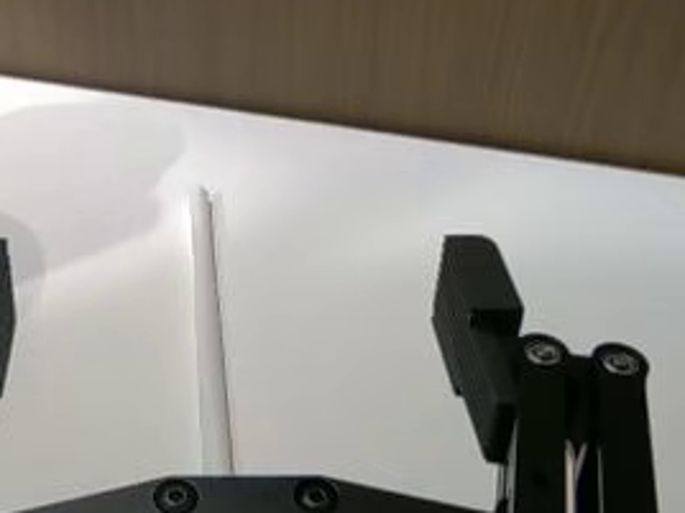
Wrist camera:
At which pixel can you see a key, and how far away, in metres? This photo doesn't show any key.
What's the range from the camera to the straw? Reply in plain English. The straw has a depth from the camera of 0.351 meters.
